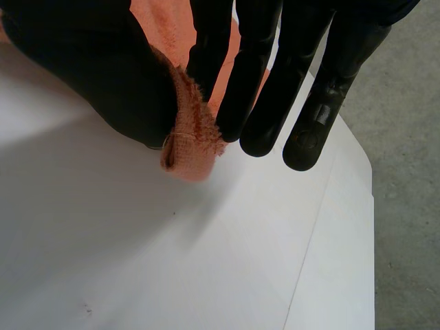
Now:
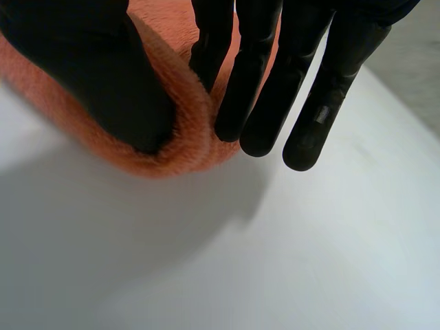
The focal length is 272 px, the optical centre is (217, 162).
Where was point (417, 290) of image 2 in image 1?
[266, 243]
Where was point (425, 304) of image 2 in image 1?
[269, 253]
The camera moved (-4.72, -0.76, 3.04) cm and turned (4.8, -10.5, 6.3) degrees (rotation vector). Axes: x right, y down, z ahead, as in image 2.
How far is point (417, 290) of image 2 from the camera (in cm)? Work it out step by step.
Match in image 1: (266, 243)
Lens distortion: small
With the camera's turn undone = (266, 243) rotated by (-4.8, 10.5, -6.3) degrees = (333, 265)
Parallax in x = 333 - 417 = -84 px
Pixels from centre = 333 - 217 = 116 px
Depth = (focal length × move right - pixels from centre × move ahead) / parallax = (272 × (-4.72) - 116 × 3.04) / (-84) = (-1283.84 - 352.64) / (-84) = -1636.48 / (-84) = 19.5 cm
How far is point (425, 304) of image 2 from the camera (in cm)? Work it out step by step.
Match in image 1: (269, 253)
Lens distortion: small
With the camera's turn undone = (269, 253) rotated by (-4.8, 10.5, -6.3) degrees = (338, 276)
Parallax in x = 338 - 425 = -87 px
Pixels from centre = 338 - 217 = 121 px
Depth = (focal length × move right - pixels from centre × move ahead) / parallax = (272 × (-4.72) - 121 × 3.04) / (-87) = (-1283.84 - 367.84) / (-87) = -1651.68 / (-87) = 19.0 cm
